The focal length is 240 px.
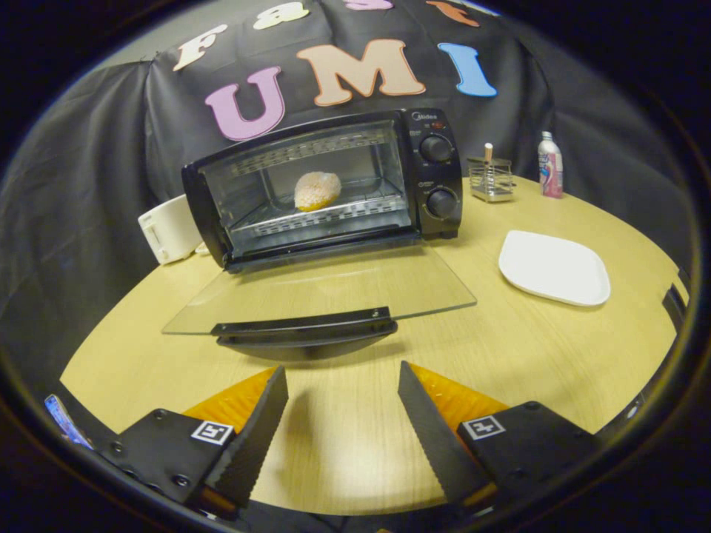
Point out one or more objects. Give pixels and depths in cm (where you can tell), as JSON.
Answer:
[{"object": "glass door", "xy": [319, 292]}, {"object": "small wire holder", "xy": [490, 180]}, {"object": "wooden table", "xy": [341, 437], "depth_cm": 11.7}, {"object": "white plate", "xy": [554, 268], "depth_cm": 20.8}, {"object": "toaster oven", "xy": [438, 176], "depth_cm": 25.5}, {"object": "white appliance", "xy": [167, 229], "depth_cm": 44.8}]

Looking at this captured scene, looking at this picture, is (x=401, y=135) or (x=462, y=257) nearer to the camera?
(x=401, y=135)

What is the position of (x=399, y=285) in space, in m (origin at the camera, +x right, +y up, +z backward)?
(0.046, -0.022, -0.247)

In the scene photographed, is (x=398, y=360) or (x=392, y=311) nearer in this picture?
(x=398, y=360)

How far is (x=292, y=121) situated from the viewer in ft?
1.983

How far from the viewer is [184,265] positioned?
0.451m

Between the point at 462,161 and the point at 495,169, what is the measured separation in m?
0.322

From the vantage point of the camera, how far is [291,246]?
315 millimetres

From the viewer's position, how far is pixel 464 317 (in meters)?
0.193

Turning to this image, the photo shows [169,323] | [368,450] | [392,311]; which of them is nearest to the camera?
[368,450]

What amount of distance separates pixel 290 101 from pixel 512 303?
806mm

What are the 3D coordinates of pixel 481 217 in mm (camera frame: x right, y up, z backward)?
(219, 100, -376)

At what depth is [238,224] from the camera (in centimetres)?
33.5

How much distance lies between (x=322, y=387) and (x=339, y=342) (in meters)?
0.043

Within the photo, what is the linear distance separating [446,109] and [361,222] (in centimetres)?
61.9

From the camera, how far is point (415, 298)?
22.5 centimetres

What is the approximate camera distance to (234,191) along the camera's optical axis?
32.9cm

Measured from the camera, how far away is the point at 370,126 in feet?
0.782
